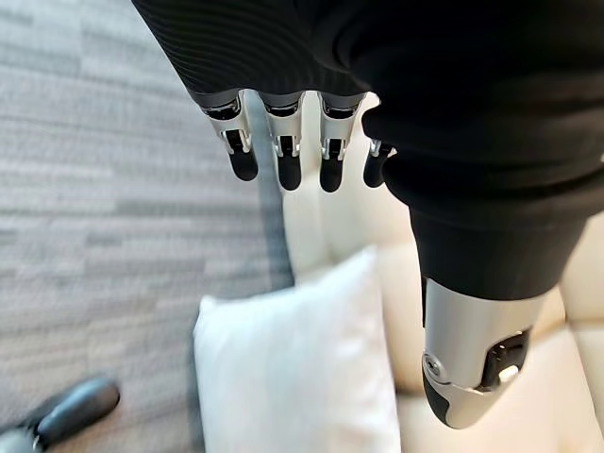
Query: Between the surface at column 248, row 21 and the surface at column 17, row 388, which is further from where the shot was taken?
Result: surface at column 17, row 388
Query: Depth estimate for the surface at column 148, row 240, please. (Unit: m) Number only.
Result: 0.585
Query: Depth to the surface at column 112, row 373, please. (Unit: m) Number only.
Result: 0.505
Query: closer to camera: the surface at column 180, row 150 or the surface at column 167, row 358?
Result: surface at column 167, row 358
Query: depth from camera for the surface at column 152, row 238
(Unit: m) Number only.
Result: 0.589
Query: Calculate the distance from the surface at column 148, row 240 to the surface at column 167, row 358. (Unit: m) Number only.
Result: 0.229
Query: What distance is there between the surface at column 180, row 150 and the surface at column 152, row 238 (m)? Number only.
Result: 0.213
